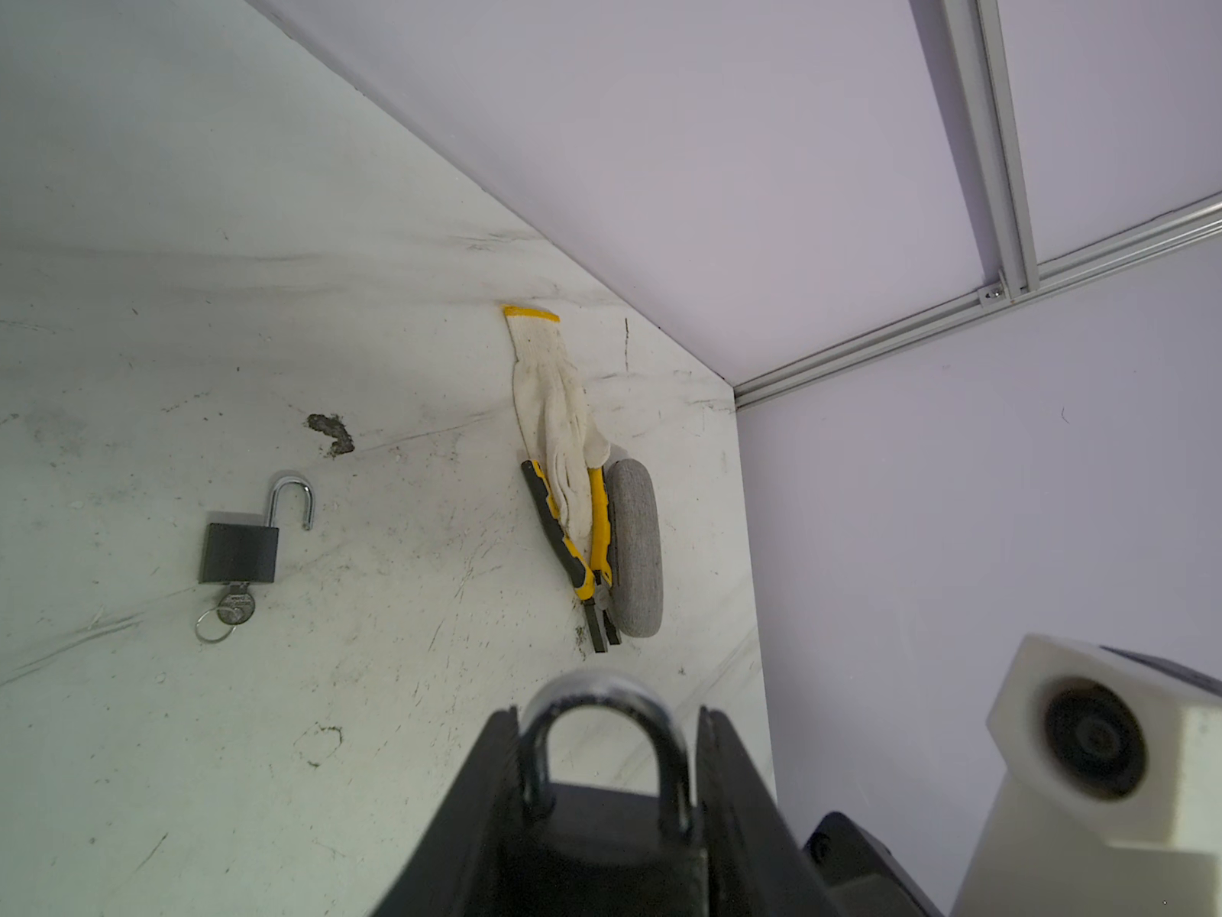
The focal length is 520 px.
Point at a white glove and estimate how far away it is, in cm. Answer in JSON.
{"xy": [565, 444], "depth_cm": 48.2}
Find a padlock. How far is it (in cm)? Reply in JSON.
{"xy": [606, 851], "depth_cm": 7.7}
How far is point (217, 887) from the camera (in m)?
0.239
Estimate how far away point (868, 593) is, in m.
0.693
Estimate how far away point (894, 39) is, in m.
0.409
